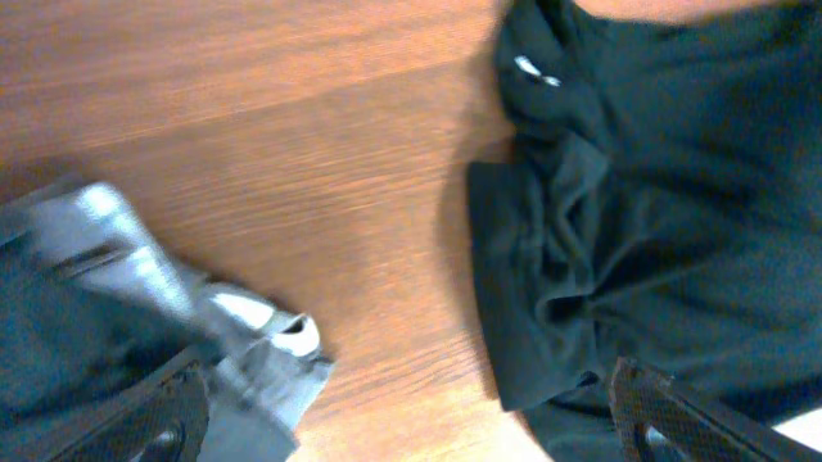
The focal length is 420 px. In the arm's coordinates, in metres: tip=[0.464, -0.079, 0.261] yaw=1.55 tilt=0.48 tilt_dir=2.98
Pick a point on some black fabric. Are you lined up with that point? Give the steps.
Black fabric: at (646, 252)
Where the gripper would land: (389, 274)
Gap right in the image ≈ 0.235 m
Gap up in the image ≈ 0.022 m
Image right, in the arm's axes = (cos(yaw), sin(yaw)) = (cos(1.55), sin(1.55)) = (0.021, 1.000)
Image up, in the arm's axes = (-sin(yaw), cos(yaw)) = (-1.000, 0.021)
Move = gap right · image right + gap up · image up = 0.235 · (0.021, 1.000) + 0.022 · (-1.000, 0.021) = (-0.017, 0.235) m
Target = tip + move = (0.464, -0.079) + (-0.017, 0.235) = (0.447, 0.156) m
Length of the move = √((-0.017)² + 0.235²) = 0.236 m
Lined up (within 0.02 m)? 0.236 ≥ 0.02, so no
